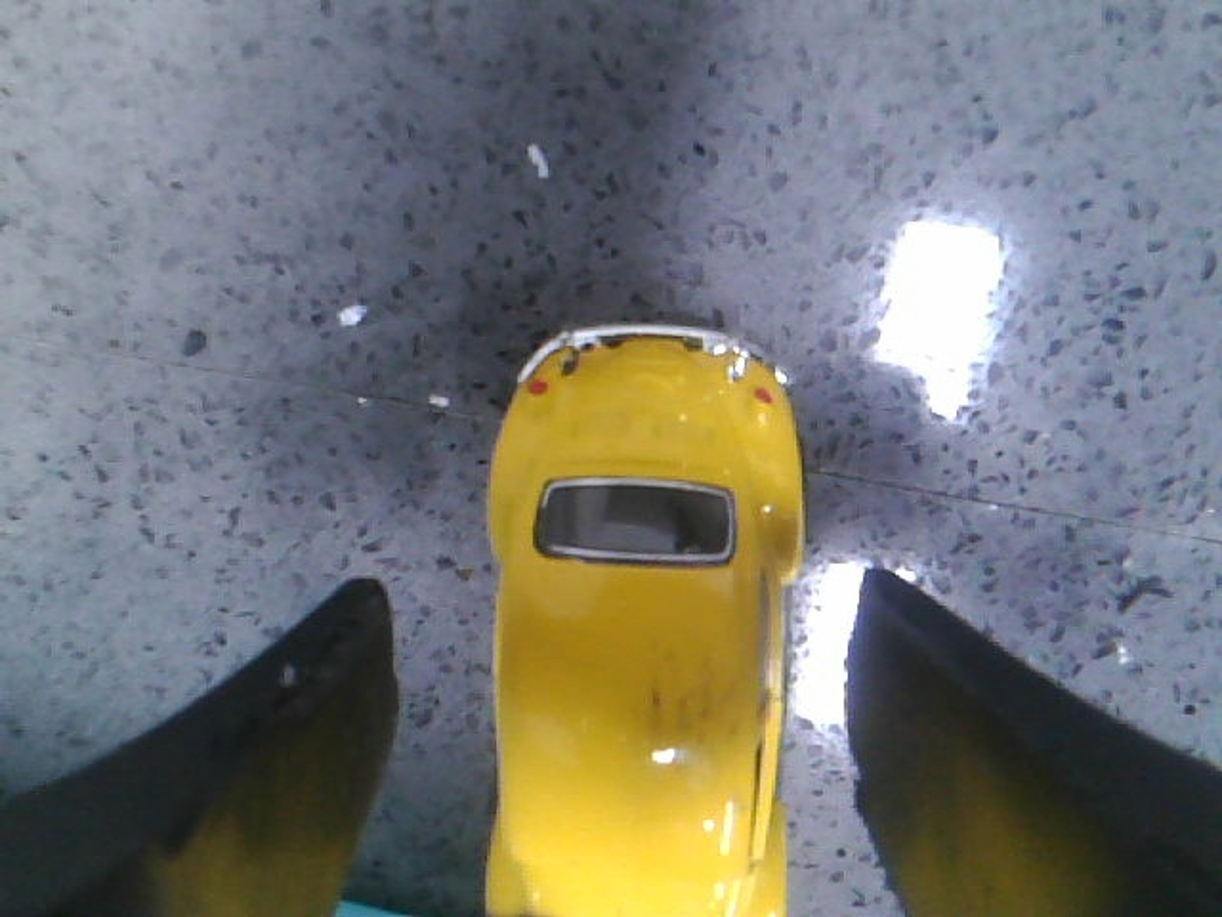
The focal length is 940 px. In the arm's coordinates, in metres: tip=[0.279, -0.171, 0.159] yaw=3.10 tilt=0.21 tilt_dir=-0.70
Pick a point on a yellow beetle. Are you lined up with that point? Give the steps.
Yellow beetle: at (646, 486)
Going straight down, the gripper lands at: (609, 687)
Error right in the image ≈ 0.002 m
Error up in the image ≈ 0.022 m
Image right, in the arm's axes = (cos(yaw), sin(yaw)) = (cos(3.10), sin(3.10)) = (-0.999, 0.042)
Image up, in the arm's axes = (-sin(yaw), cos(yaw)) = (-0.042, -0.999)
Move = error right * image right + error up * image up = 0.002 * (-0.999, 0.042) + 0.022 * (-0.042, -0.999) = (-0.003, -0.022) m
Target = tip + move = (0.279, -0.171) + (-0.003, -0.022) = (0.276, -0.193) m
Distance to move = sqrt((-0.003)^2 + (-0.022)^2) = 0.022 m
Lined up (within 0.02 m)? 0.022 >= 0.02, so no
